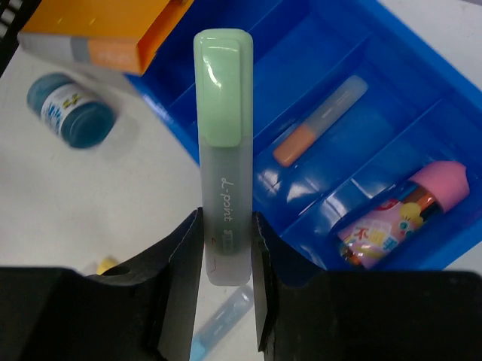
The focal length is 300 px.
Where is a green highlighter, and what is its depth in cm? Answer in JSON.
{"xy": [224, 113], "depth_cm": 11.8}
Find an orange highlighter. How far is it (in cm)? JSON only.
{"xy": [320, 120], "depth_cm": 29.9}
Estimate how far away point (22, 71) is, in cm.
41.3
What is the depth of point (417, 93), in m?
0.27
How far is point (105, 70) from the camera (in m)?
0.38
